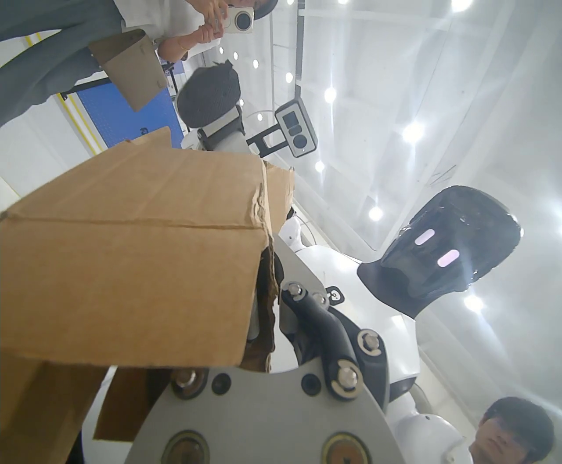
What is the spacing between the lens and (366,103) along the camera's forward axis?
3797 millimetres

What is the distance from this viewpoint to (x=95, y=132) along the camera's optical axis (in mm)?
2404

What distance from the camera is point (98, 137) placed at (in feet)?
8.04

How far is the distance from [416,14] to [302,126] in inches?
173.09

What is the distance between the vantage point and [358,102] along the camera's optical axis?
3897 millimetres

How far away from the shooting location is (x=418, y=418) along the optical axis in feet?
0.92

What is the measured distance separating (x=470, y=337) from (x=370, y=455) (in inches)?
182.16

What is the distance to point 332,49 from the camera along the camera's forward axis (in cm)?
375.2

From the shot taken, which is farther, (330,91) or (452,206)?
(330,91)

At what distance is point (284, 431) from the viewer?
0.154 feet

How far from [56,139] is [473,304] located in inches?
215.96

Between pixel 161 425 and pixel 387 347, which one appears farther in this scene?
pixel 387 347

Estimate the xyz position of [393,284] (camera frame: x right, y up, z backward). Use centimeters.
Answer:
(24.1, -9.3, -39.7)

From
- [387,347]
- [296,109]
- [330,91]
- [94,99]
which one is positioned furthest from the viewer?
[330,91]

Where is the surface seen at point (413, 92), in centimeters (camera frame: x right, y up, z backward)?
(233.2, 229.3, -319.4)

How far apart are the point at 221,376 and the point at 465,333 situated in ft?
15.29

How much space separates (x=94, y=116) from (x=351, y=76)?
413.9cm

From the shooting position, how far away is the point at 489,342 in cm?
278.8

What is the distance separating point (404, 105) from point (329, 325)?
456.8cm

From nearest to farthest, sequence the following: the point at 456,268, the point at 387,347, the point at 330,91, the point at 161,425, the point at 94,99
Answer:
the point at 161,425
the point at 387,347
the point at 456,268
the point at 94,99
the point at 330,91

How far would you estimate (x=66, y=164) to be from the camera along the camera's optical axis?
5.870ft

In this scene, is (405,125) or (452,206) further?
(405,125)

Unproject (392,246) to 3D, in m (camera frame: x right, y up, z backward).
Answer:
(0.254, -0.021, -0.426)
